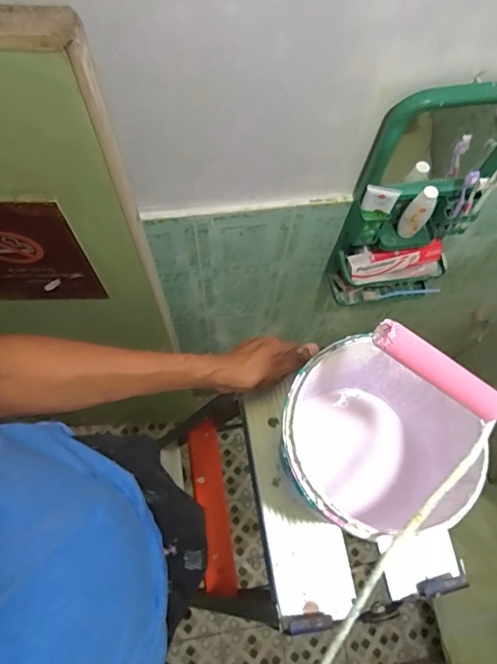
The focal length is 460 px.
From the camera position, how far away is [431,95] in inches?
27.00

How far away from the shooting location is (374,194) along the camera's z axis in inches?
33.91

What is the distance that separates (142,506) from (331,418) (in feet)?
0.760

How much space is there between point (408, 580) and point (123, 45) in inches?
29.79

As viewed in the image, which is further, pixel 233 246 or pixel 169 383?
pixel 233 246

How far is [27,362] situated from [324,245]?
83.6 cm

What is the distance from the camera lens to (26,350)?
390mm

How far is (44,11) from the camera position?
0.409 meters

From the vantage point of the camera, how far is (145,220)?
2.985ft

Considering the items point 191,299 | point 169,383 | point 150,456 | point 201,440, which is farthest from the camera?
point 191,299

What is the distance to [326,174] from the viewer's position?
34.04 inches

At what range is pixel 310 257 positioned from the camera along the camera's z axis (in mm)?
1153

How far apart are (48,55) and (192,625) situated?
86.71 inches

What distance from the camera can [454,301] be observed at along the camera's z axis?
1.707m

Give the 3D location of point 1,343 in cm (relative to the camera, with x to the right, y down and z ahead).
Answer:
(-20.4, 1.0, 38.0)

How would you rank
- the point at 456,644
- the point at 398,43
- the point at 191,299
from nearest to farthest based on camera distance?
the point at 398,43
the point at 191,299
the point at 456,644

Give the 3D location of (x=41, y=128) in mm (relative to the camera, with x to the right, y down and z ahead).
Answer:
(-234, -230, 520)

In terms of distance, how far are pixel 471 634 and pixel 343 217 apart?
5.404 ft

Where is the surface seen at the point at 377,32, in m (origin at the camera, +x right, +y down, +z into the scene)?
(0.181, -0.419, 0.643)

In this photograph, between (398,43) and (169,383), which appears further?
(398,43)

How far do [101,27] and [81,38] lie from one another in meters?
0.239

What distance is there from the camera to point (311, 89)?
0.713 m

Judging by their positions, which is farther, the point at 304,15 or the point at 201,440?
the point at 201,440
